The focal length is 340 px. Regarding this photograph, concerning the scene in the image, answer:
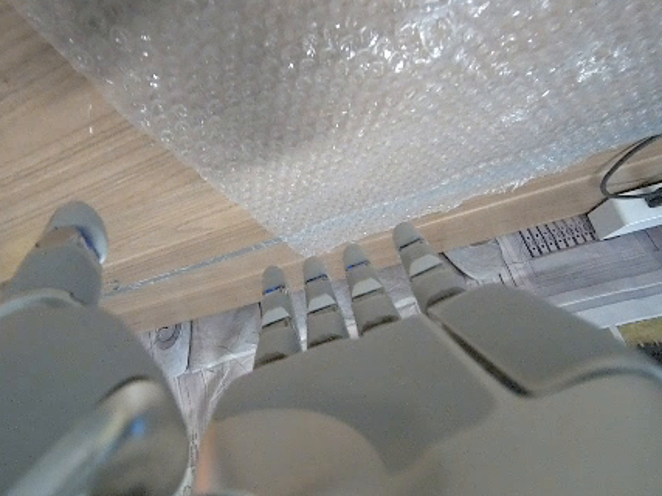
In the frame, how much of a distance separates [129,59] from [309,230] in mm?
251

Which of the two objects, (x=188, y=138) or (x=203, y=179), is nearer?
(x=188, y=138)

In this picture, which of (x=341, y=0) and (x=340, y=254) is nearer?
(x=341, y=0)

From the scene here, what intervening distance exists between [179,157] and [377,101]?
0.446ft

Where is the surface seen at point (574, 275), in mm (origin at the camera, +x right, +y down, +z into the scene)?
(366, 39, 588)

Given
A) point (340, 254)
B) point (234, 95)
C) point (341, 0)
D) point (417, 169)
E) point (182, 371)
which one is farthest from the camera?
point (182, 371)

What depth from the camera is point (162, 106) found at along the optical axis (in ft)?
0.61

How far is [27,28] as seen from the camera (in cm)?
13.2

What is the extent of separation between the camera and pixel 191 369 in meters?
0.67

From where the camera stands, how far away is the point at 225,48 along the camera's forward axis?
0.17 meters

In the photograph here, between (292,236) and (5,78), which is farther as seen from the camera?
(292,236)

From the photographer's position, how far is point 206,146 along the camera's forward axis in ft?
0.73

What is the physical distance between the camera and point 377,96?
22.3cm

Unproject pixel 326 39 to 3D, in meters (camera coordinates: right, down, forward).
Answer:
(-0.004, -0.097, 0.178)

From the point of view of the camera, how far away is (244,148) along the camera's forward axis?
23.3 centimetres

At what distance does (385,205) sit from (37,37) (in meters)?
0.31

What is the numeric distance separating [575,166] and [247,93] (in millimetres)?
397

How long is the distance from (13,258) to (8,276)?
0.05 meters

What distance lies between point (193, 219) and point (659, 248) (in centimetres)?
67.5

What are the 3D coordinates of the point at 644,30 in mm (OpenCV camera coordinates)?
(188, -122, 244)

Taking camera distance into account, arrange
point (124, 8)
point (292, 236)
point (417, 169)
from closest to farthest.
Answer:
point (124, 8), point (417, 169), point (292, 236)

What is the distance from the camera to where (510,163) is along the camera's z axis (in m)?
0.36

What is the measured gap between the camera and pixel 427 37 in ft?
0.64
